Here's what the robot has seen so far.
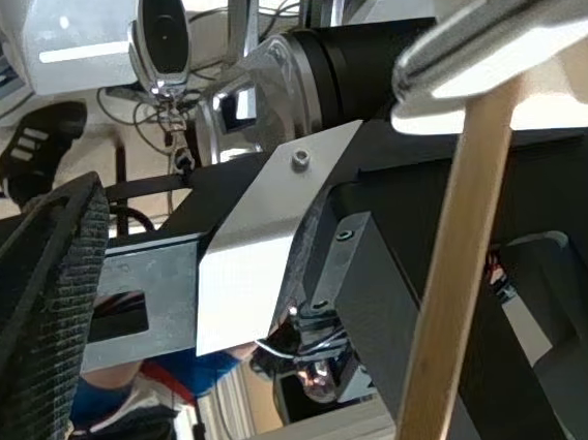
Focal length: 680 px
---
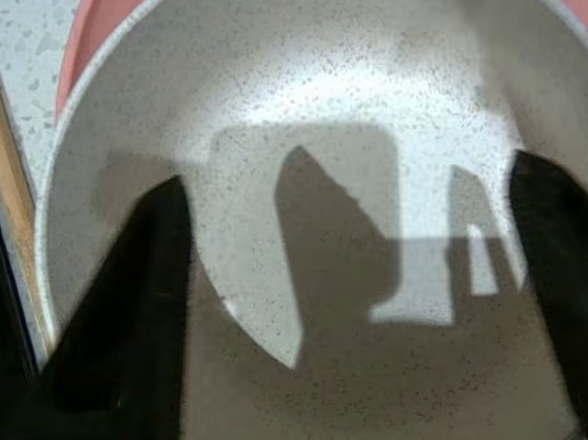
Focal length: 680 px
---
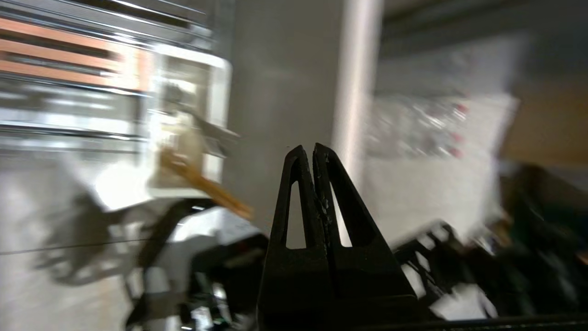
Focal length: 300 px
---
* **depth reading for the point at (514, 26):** 48.5 cm
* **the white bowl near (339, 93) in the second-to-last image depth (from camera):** 17.6 cm
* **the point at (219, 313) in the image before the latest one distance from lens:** 17.6 cm
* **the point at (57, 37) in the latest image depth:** 30.6 cm
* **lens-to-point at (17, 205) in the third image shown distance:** 77.5 cm
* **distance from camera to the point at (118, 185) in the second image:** 15.3 cm
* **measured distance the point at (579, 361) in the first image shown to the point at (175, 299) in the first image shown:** 23.4 cm
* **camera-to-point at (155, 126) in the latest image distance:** 34.7 cm
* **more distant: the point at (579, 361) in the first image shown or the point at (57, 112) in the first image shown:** The point at (57, 112) in the first image shown
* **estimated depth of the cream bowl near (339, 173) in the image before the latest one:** 17.5 cm
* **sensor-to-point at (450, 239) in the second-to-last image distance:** 16.7 cm
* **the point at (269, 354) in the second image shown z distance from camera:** 17.3 cm
